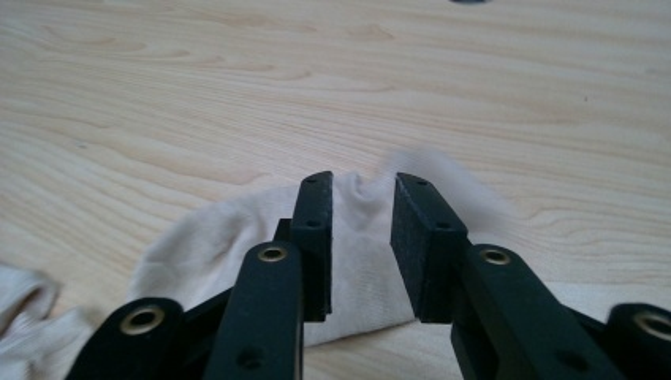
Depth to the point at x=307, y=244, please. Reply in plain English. 0.075 m or so.
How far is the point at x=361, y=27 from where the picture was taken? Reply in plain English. 0.290 m or so.
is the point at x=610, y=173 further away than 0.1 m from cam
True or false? True
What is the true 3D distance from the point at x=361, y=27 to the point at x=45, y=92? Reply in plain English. It's about 0.268 m.
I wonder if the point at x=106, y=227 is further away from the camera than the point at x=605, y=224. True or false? True
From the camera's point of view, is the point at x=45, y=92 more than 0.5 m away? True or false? False
